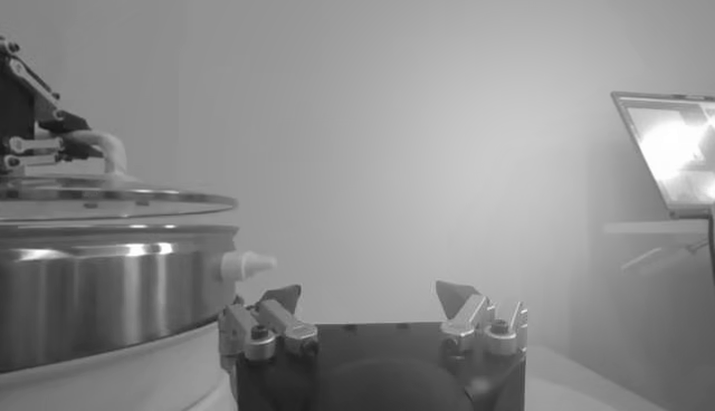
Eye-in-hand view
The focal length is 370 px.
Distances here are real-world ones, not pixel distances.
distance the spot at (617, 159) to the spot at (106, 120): 940 millimeters
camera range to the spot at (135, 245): 228 millimeters
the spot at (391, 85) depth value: 673 millimeters
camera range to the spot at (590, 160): 697 millimeters
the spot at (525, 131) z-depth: 690 millimeters
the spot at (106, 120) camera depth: 634 millimeters
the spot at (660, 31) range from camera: 716 millimeters
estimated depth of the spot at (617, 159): 701 millimeters
